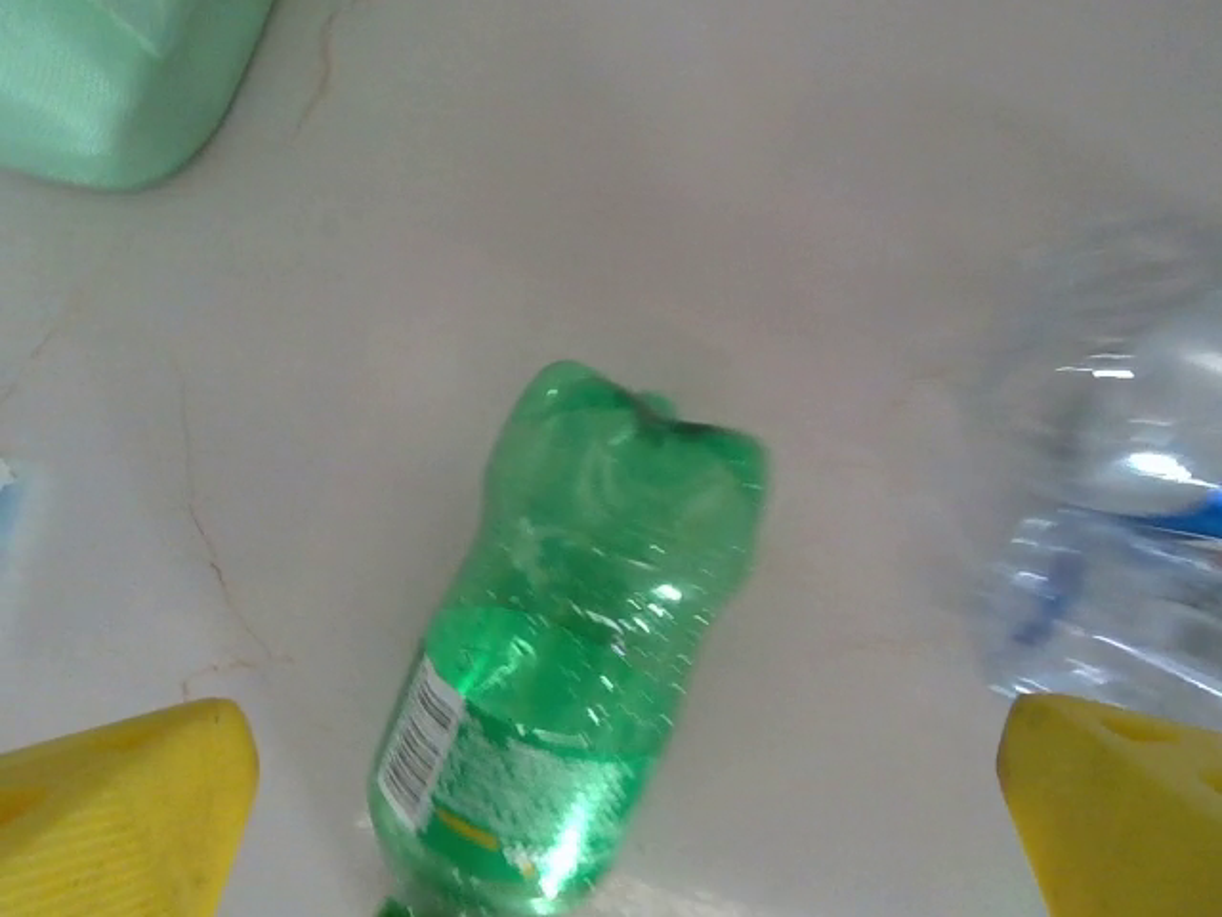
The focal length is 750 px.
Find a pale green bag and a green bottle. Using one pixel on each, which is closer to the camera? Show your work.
Pale green bag: pixel (117, 86), depth ≈ 17.3 cm
Green bottle: pixel (541, 698), depth ≈ 14.6 cm
Compare the depths: 14.6 < 17.3
Closer: green bottle
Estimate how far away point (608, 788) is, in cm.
15.1
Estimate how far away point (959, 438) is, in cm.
20.2
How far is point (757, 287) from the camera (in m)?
0.20
